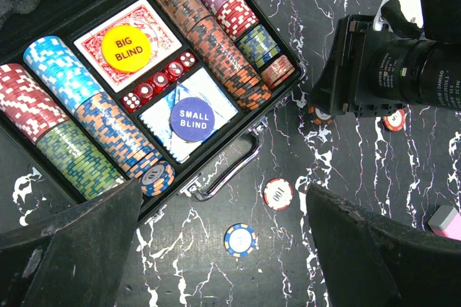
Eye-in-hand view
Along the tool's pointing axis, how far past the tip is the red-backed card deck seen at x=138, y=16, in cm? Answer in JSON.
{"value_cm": 22.2}
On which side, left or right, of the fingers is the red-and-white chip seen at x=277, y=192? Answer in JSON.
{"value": "right"}
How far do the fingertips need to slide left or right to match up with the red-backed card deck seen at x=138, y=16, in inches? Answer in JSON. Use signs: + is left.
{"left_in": 3.6}
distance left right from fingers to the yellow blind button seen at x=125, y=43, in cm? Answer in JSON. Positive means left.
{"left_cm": 10.1}
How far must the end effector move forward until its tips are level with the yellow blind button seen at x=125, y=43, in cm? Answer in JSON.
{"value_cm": 18.7}
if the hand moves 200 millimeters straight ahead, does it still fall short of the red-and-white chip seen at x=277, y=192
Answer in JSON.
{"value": false}
